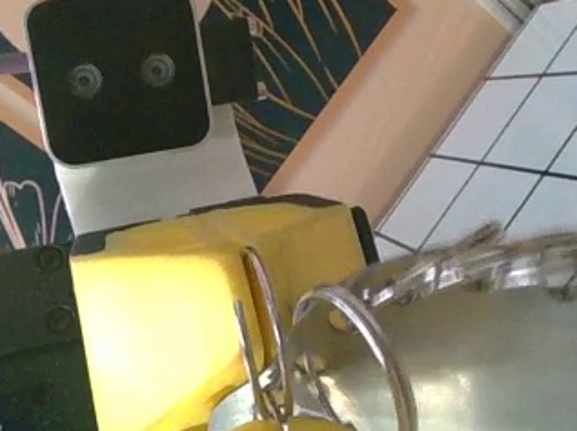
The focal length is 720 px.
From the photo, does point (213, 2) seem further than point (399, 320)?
Yes

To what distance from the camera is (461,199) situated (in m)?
0.650

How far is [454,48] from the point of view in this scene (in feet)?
2.665

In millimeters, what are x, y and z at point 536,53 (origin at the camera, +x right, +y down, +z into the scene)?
(241, -158, 702)

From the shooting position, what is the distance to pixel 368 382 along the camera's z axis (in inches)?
4.39

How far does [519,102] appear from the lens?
2.192 ft

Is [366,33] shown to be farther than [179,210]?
Yes

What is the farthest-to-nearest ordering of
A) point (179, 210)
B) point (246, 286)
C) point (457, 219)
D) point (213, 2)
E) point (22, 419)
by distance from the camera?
point (213, 2) > point (457, 219) > point (179, 210) > point (22, 419) > point (246, 286)

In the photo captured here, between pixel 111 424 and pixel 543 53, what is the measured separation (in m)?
0.662

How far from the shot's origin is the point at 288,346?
0.100 meters

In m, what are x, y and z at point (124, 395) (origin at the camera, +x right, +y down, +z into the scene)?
(-0.025, 0.028, 0.111)

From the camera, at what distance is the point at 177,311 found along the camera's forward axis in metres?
0.104

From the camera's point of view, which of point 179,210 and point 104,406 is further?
point 179,210

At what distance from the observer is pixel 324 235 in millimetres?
117

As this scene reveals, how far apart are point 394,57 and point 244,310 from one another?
73.4 centimetres

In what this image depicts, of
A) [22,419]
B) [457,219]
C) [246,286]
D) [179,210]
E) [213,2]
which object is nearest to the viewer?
[246,286]

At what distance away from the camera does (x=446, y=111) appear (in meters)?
0.795

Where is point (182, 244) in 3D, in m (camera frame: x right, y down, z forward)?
(-0.017, 0.005, 0.113)

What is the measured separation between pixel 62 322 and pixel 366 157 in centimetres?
65.8

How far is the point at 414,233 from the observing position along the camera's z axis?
2.242 feet

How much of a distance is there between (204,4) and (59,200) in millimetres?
253

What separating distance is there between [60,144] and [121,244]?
6.6cm
